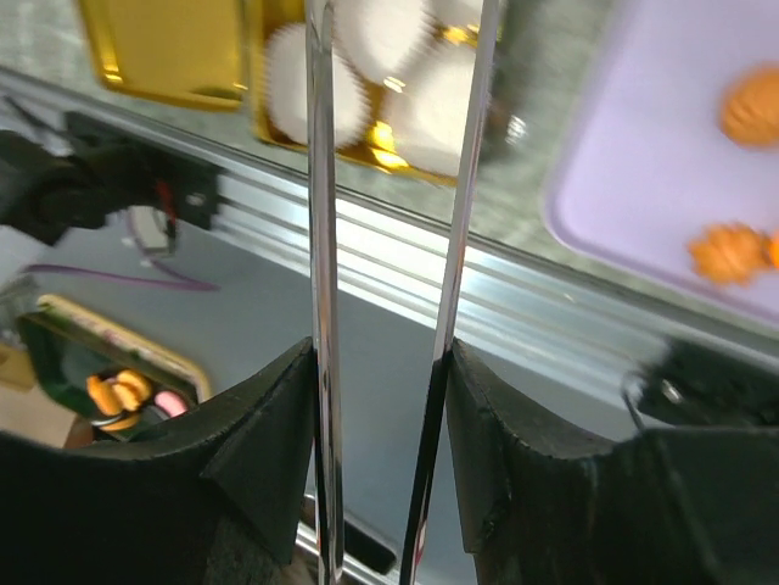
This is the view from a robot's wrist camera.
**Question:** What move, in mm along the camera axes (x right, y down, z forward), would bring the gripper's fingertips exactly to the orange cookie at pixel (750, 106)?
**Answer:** (193, -116, 104)

